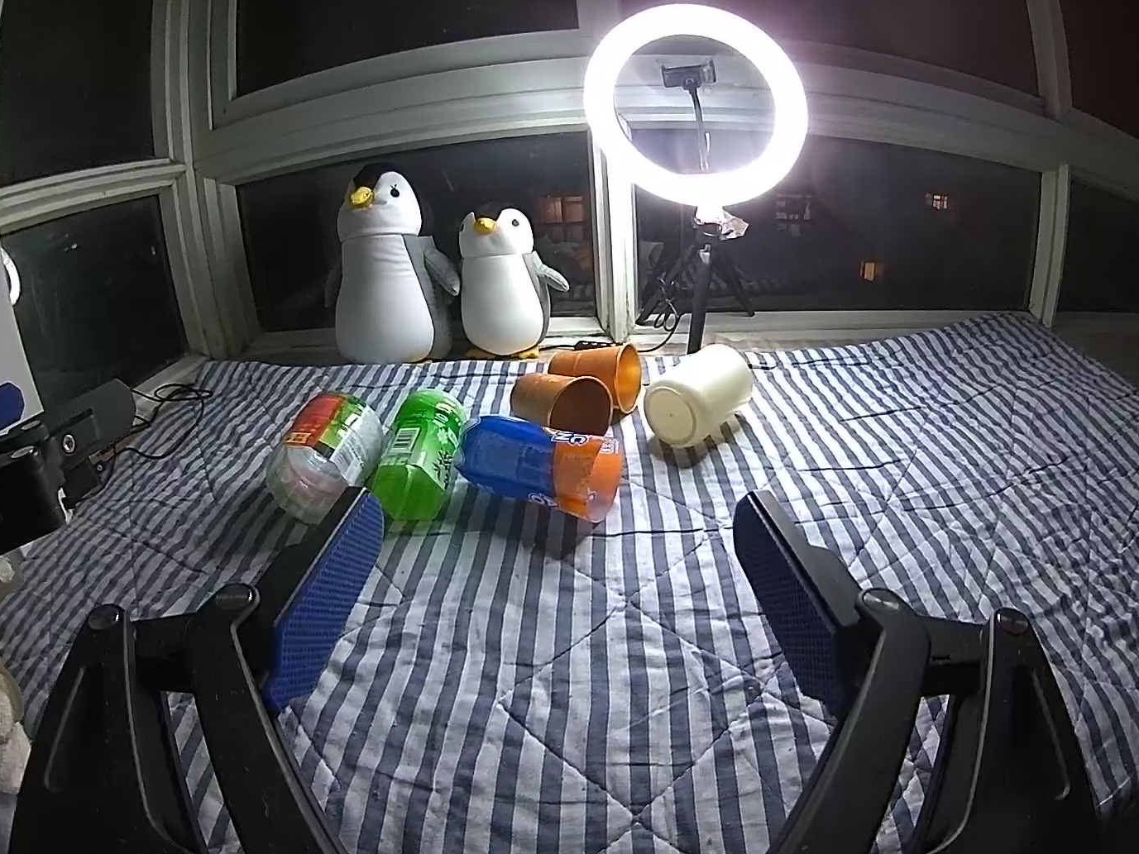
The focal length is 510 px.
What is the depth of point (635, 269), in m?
0.770
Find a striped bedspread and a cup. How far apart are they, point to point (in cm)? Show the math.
Striped bedspread: at (533, 683), depth ≈ 25.1 cm
Cup: at (564, 403), depth ≈ 47.6 cm
Difference across the image ≈ 14.6 cm
Depth difference = 47.6 - 25.1 = 22.5 cm
Total distance = √(difference across the image² + depth difference²) = √(14.6² + 22.5²) = 26.8 cm
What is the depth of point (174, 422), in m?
0.564
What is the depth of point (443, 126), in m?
0.686
